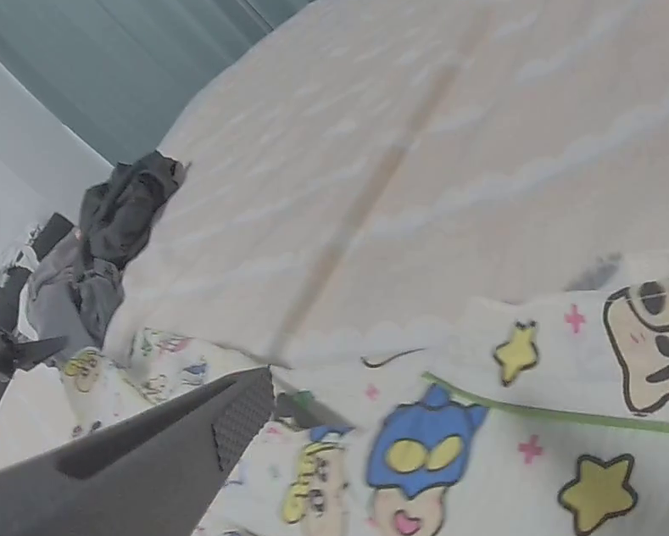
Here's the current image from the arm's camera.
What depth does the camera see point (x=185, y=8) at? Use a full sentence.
The camera sees point (x=185, y=8) at a depth of 1.649 metres.
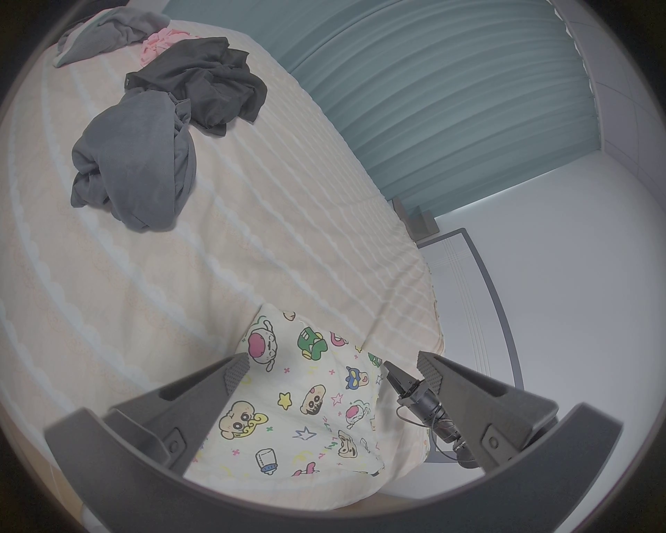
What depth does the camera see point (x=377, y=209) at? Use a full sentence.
The camera sees point (x=377, y=209) at a depth of 0.904 metres.
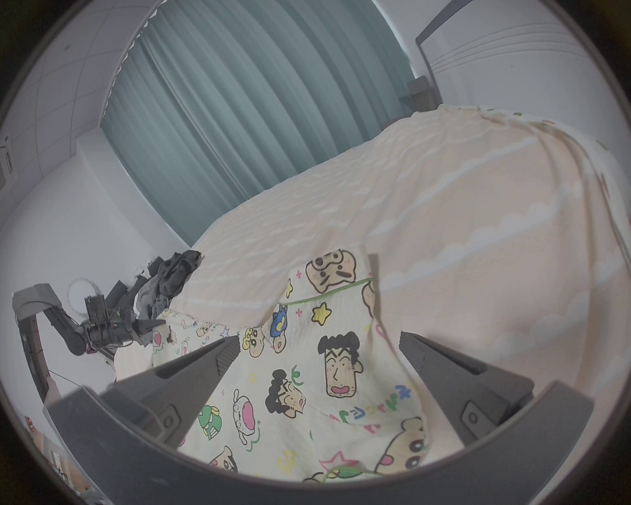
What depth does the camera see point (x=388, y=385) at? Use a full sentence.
The camera sees point (x=388, y=385) at a depth of 0.098 metres.
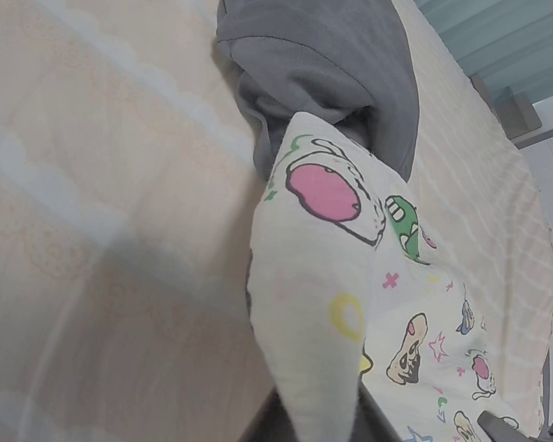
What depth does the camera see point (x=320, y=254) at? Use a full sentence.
The camera sees point (x=320, y=254) at a depth of 0.070 metres.
